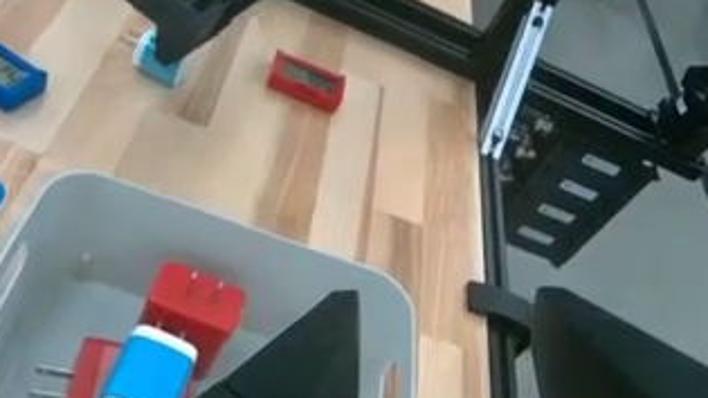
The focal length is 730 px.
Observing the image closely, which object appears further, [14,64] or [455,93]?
[455,93]

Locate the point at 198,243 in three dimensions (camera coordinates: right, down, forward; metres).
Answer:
(-0.081, 0.024, 0.389)

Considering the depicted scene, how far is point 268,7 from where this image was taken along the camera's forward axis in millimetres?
682

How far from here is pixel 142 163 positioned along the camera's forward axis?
0.495m

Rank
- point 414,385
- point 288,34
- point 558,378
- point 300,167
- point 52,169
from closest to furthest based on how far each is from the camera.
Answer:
point 558,378 < point 414,385 < point 52,169 < point 300,167 < point 288,34

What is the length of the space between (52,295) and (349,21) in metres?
0.426

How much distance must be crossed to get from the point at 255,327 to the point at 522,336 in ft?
0.684

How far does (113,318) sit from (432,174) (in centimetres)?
30.3

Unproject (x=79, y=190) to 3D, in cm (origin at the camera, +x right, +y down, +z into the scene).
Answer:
(-13.5, -0.4, 36.5)

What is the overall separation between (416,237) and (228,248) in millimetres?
202

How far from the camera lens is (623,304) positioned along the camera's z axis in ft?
6.790

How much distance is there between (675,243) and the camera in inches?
95.10

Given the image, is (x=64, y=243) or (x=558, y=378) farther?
(x=64, y=243)

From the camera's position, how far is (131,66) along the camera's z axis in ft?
1.816

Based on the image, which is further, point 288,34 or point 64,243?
point 288,34

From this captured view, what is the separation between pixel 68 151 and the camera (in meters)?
0.474

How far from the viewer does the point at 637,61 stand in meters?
3.275

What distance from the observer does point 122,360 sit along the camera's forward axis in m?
0.331

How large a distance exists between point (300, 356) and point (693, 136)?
2.601ft

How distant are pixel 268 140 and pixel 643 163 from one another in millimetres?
447

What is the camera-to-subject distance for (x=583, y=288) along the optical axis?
203.9 cm

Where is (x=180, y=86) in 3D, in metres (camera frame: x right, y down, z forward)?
(-0.131, -0.086, 0.561)

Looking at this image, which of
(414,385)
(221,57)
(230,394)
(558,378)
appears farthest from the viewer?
(221,57)
